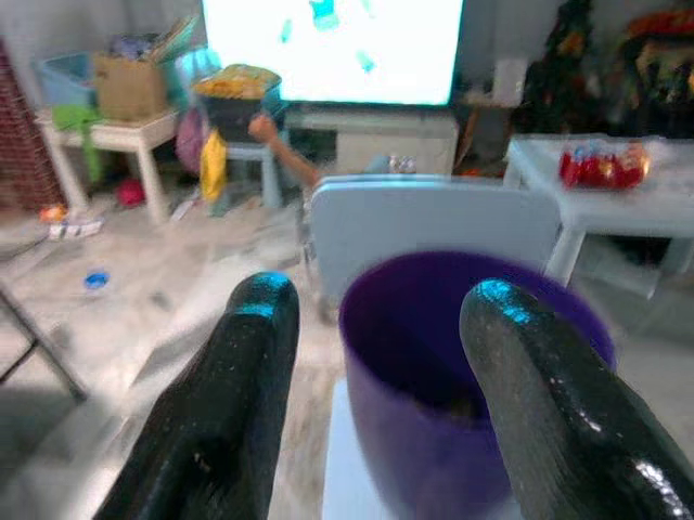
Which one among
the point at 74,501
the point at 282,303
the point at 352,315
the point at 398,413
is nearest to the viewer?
the point at 282,303

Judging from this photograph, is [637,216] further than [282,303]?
Yes

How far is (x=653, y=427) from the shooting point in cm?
6.1

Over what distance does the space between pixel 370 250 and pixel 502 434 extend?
56.2 cm

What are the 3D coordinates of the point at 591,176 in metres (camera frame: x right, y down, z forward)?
(0.536, -0.184, 0.975)

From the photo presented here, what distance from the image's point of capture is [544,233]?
621 millimetres

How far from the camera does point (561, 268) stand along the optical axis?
0.997 m

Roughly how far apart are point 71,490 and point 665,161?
5.179 feet

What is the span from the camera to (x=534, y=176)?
3.603 feet

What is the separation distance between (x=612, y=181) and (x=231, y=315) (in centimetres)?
108.3

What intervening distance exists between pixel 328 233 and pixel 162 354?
2.523ft

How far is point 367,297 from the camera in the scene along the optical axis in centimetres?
50.5

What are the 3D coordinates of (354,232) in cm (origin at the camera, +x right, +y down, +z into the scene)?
(0.6, -3.8, 63.3)

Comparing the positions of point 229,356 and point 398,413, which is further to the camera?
point 398,413

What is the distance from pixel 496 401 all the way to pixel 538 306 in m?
0.021

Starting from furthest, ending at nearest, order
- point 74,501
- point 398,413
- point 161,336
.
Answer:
point 161,336 → point 74,501 → point 398,413

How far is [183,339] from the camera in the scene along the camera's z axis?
1.217 m

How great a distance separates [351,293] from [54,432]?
2.939ft

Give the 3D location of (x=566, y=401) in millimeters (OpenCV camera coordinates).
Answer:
(31, 20, 63)

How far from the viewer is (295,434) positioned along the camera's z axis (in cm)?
97.8

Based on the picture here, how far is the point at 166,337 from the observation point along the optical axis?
122.5 cm

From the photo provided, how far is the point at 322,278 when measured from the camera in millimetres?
663
